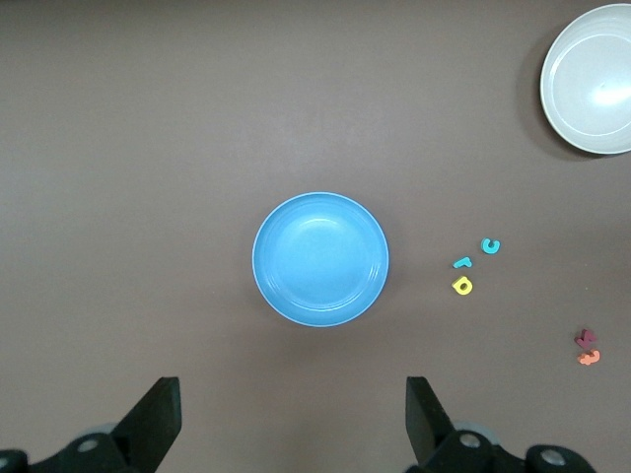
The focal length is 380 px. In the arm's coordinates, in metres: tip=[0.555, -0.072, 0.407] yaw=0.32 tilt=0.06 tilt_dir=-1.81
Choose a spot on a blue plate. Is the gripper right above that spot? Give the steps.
Blue plate: at (320, 246)
Where the gripper would land: (320, 244)
Error right in the picture ≈ 0.000 m
Error up in the picture ≈ -0.002 m
Picture right, in the arm's axes = (cos(yaw), sin(yaw)) = (cos(0.32), sin(0.32)) = (0.949, 0.315)
Picture up, in the arm's axes = (-sin(yaw), cos(yaw)) = (-0.315, 0.949)
Move = error right × picture right + error up × picture up = 0.000 × (0.949, 0.315) + (-0.002) × (-0.315, 0.949) = (0.001, -0.002) m
Target = tip + move = (0.555, -0.072) + (0.001, -0.002) = (0.556, -0.074) m
Length of the move = √(0.001² + (-0.002)²) = 0.002 m
Lined up (within 0.02 m)? 0.002 < 0.02, so yes
